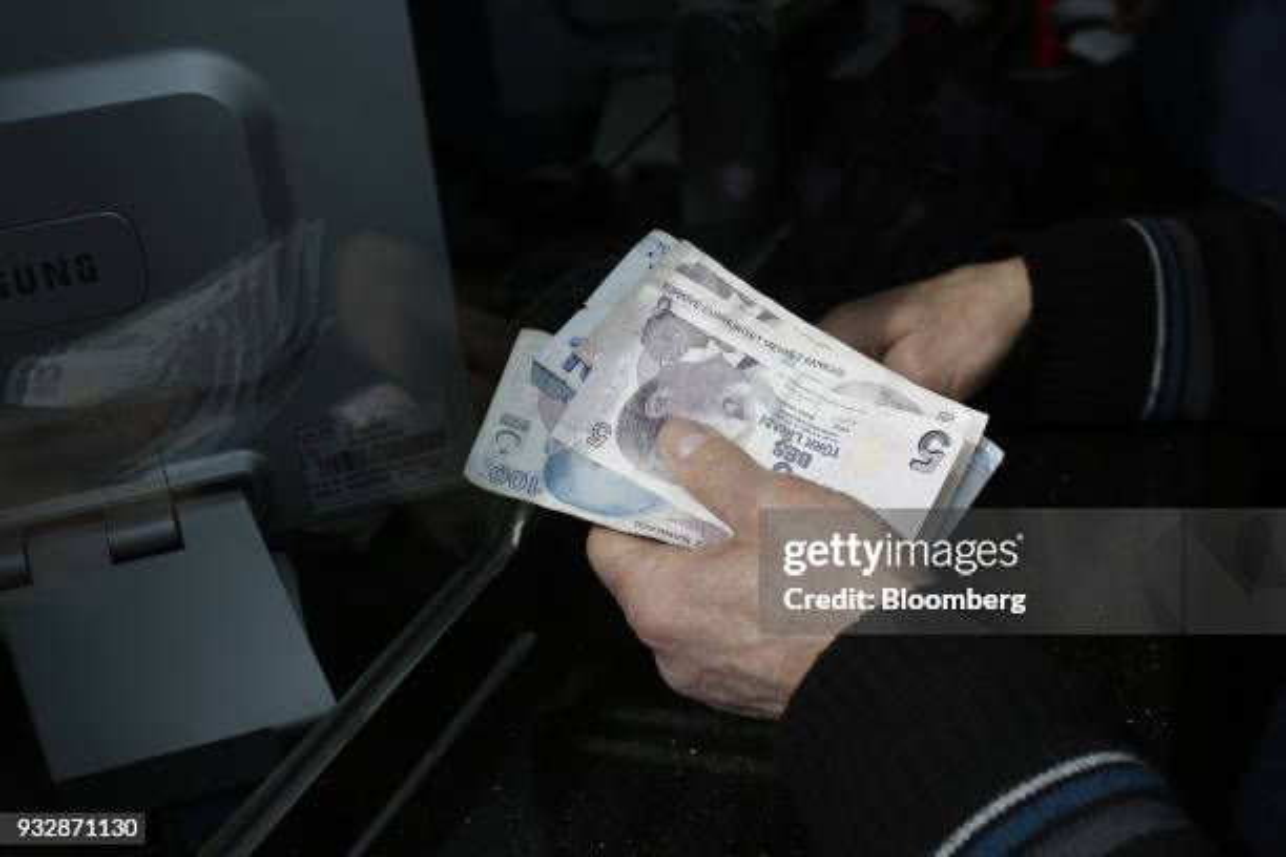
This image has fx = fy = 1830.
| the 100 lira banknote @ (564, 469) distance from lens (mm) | 658 |
